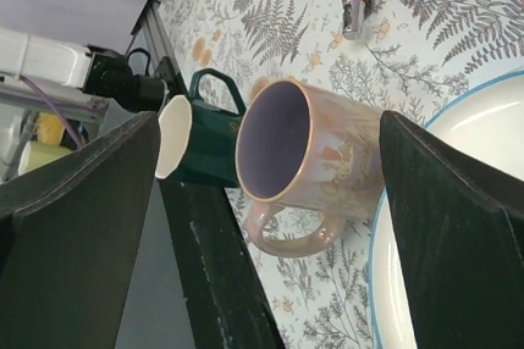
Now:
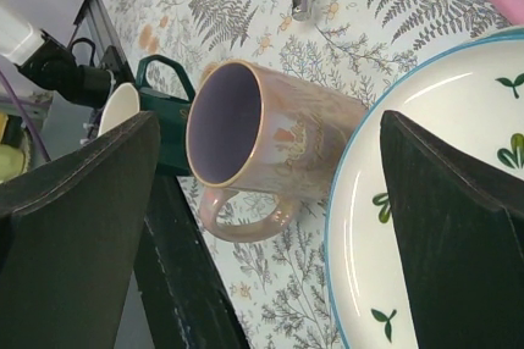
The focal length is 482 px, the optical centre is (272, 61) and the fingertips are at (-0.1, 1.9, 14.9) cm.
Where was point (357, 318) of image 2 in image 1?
[400, 343]
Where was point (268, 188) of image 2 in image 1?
[313, 205]
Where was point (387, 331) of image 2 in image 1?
out of view
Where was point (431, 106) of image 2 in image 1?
[481, 133]
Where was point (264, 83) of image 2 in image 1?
[313, 102]
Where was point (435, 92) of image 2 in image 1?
[486, 118]
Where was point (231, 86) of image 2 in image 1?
[281, 104]
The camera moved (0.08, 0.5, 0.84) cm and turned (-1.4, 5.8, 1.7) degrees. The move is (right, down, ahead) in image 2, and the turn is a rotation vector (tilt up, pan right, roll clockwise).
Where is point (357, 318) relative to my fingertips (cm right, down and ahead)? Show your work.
Same point in image 1: (400, 343)
Lens distortion: small
Without the rotation = (400, 343) rotated by (1.4, -5.8, -1.7) degrees = (355, 318)
Shift in x = 355 − 357 = -2 px, too small to triangulate
Depth by eye ≈ 27.1 cm
Right of the camera ≈ 4.8 cm
Down from the camera ≈ 14.6 cm
From the fingertips = (right, down, depth) − fingertips = (4.8, 14.6, 27.1) − (-0.1, 1.9, 14.9) = (4.9, 12.7, 12.2) cm
Would closing now pinch that exact spot? no
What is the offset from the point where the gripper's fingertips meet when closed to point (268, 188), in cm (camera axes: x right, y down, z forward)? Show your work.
Same point in image 1: (313, 205)
Lens distortion: small
Without the rotation = (313, 205) rotated by (1.4, -5.8, -1.7) degrees = (268, 191)
Shift in y = 191 − 188 = 3 px, too small to triangulate
Depth by eye ≈ 31.7 cm
Right of the camera = (x − centre x) × depth / focal length = (268 − 272) × 31.7 / 482 = -0.3 cm
Down from the camera = (y − centre y) × depth / focal length = (188 − 61) × 31.7 / 482 = 8.4 cm
From the fingertips = (right, down, depth) − fingertips = (-0.3, 8.4, 31.7) − (-0.1, 1.9, 14.9) = (-0.2, 6.5, 16.8) cm
Would closing now pinch that exact spot? no
